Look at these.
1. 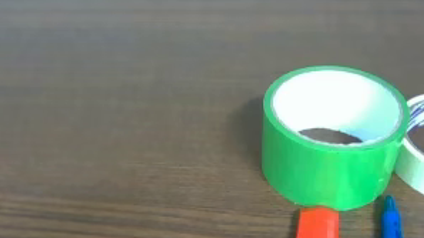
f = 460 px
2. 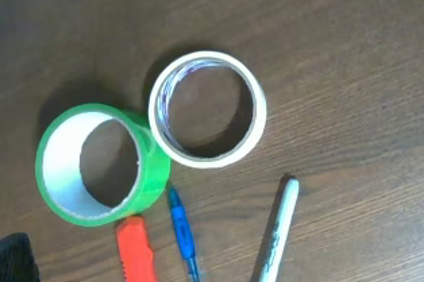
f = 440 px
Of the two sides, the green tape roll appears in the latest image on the left.
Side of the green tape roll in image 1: right.
